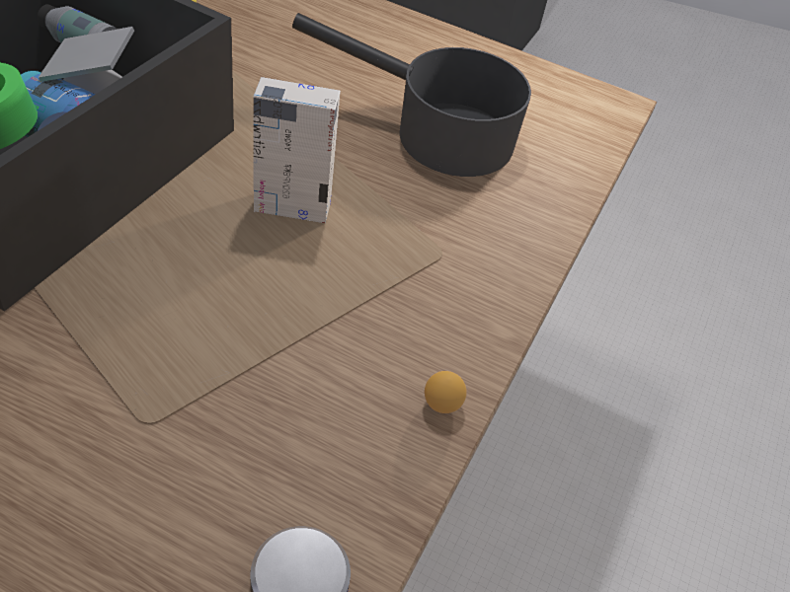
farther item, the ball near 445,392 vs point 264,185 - Point 264,185.
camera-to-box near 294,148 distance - 97.2 cm.
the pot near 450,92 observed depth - 124.1 cm.
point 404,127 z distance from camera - 116.1 cm.
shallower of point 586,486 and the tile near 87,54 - The tile near 87,54.
